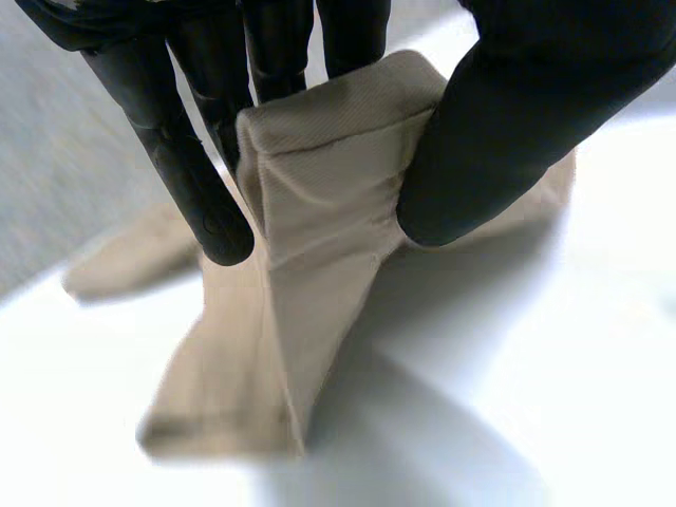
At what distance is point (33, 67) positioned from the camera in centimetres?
54.2

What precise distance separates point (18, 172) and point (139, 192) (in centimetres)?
15.4

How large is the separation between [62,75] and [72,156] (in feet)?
0.35

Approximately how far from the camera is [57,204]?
59.5cm

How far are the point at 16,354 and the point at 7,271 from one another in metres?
0.21

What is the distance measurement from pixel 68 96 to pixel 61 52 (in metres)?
0.06

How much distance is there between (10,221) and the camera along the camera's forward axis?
56.9cm

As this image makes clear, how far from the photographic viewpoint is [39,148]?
0.57 metres

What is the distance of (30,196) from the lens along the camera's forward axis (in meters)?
0.57

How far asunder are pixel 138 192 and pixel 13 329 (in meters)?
0.26

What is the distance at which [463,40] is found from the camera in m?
0.71

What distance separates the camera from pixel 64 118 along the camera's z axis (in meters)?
0.57

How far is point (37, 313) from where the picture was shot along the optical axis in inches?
19.79

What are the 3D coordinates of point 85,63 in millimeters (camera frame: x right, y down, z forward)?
(-353, -269, 570)

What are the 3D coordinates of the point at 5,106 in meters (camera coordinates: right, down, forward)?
(-0.435, -0.197, 0.536)

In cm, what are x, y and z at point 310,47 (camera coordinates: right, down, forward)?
(-5.3, -38.1, 74.8)

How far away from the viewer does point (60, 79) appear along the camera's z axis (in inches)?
22.07
